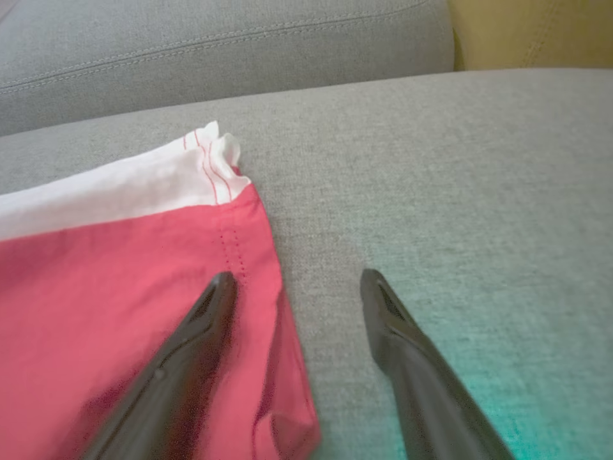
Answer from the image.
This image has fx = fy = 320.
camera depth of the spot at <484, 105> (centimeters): 15.7
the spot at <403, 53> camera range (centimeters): 33.8
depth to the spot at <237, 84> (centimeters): 33.3
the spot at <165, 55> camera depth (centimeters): 32.0
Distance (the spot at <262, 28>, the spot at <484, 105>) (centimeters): 24.7
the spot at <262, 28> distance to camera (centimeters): 31.8
